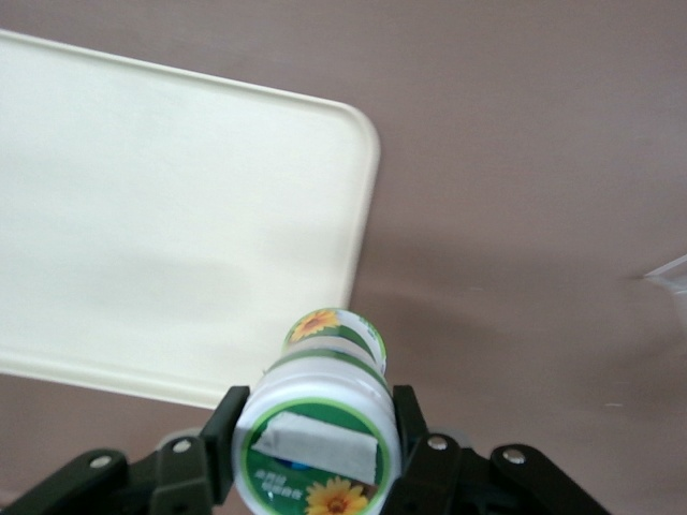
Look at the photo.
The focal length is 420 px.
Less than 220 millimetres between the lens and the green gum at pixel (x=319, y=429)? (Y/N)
Y
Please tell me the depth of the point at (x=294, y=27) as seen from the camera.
293 millimetres
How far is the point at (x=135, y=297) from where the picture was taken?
342 millimetres
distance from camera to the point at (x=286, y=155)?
314 millimetres
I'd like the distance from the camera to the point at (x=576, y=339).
357 millimetres
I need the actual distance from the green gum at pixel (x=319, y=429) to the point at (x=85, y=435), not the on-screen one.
365 millimetres
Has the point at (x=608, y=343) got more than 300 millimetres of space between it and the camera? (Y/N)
Y
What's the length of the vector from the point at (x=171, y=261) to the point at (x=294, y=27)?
202 millimetres
